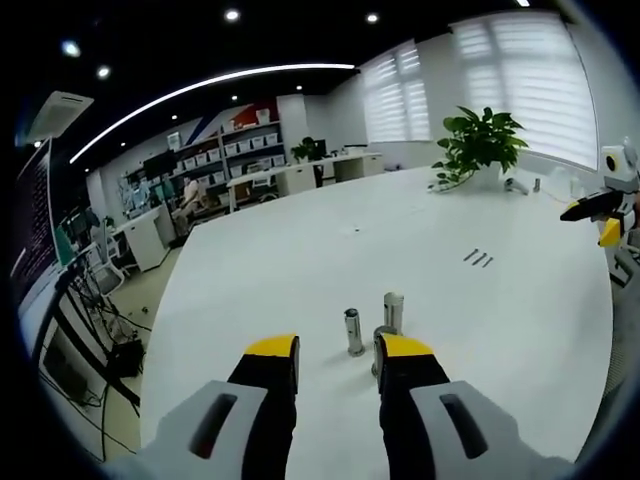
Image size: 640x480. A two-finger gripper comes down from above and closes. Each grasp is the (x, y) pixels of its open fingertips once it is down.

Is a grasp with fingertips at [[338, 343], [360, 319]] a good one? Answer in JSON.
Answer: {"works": true}

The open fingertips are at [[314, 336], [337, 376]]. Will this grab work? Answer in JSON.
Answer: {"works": false, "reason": "misses"}

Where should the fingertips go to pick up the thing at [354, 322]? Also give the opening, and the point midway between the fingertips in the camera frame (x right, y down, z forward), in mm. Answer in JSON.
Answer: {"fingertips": [[344, 349], [365, 318]], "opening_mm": 45, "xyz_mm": [21, 90, 198]}

